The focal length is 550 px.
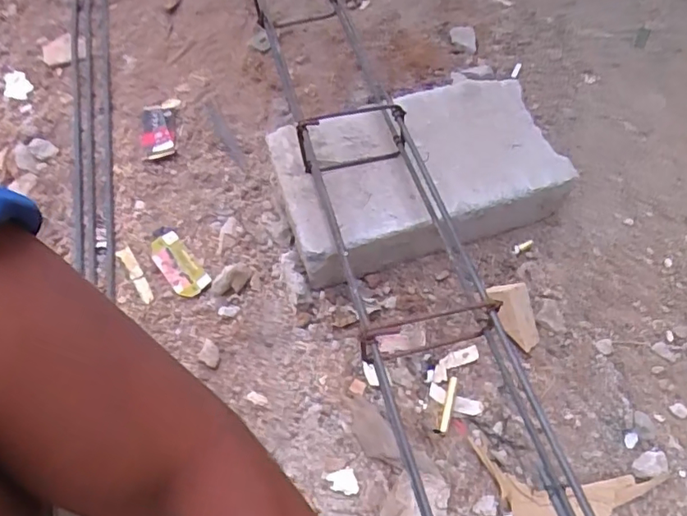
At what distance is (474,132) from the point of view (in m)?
0.629

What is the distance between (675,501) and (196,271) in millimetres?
545

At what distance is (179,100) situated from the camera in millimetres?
805

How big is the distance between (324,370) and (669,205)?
0.451 metres

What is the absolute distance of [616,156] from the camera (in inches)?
26.34

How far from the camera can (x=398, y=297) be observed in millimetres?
618

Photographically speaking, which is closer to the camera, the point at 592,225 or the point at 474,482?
the point at 474,482

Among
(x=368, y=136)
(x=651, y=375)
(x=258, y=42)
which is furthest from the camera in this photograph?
(x=258, y=42)

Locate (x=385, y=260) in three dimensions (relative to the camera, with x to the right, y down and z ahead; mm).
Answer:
(48, 2, 620)

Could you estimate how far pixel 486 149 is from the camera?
610 mm

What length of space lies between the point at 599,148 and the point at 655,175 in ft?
0.243

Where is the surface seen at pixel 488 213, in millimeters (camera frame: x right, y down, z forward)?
(161, -49, 598)

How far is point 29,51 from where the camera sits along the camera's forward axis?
89.5cm

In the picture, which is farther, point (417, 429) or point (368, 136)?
point (368, 136)

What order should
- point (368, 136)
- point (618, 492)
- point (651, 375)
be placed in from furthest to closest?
point (368, 136) → point (651, 375) → point (618, 492)

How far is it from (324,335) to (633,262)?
35.9 centimetres

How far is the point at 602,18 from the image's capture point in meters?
0.729

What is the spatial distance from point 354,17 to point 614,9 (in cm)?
37.2

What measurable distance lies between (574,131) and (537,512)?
0.461 m

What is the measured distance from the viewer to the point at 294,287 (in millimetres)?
619

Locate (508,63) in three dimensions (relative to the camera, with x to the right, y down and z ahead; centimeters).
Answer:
(22.5, -26.4, 73.4)

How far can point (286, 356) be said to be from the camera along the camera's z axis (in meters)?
0.598

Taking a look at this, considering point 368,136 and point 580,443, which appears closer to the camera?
point 580,443
